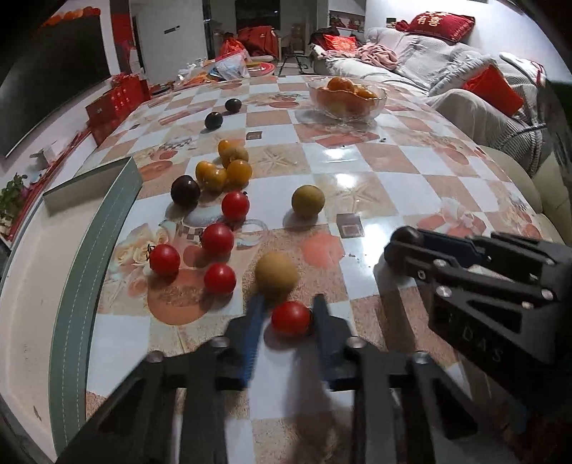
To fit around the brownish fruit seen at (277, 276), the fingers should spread 24 mm.
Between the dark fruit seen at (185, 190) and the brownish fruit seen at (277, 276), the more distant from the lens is the dark fruit.
